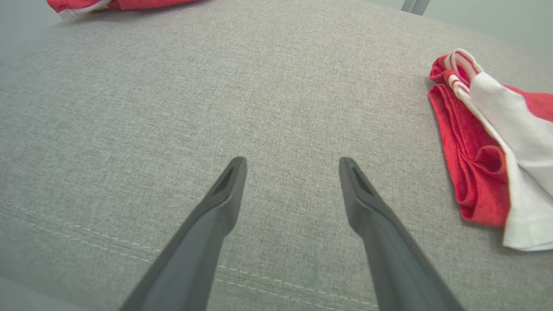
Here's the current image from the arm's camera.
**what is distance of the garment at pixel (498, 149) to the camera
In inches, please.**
Maybe 5.6 inches.

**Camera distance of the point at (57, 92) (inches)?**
About 7.0 inches from the camera.

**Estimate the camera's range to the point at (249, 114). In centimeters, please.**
It's 17.9 centimeters away.

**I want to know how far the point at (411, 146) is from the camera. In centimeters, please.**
Looks like 17.3 centimeters.

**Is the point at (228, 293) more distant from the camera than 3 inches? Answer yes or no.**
Yes.

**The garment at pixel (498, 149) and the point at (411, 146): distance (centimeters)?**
The distance is about 5.3 centimeters.

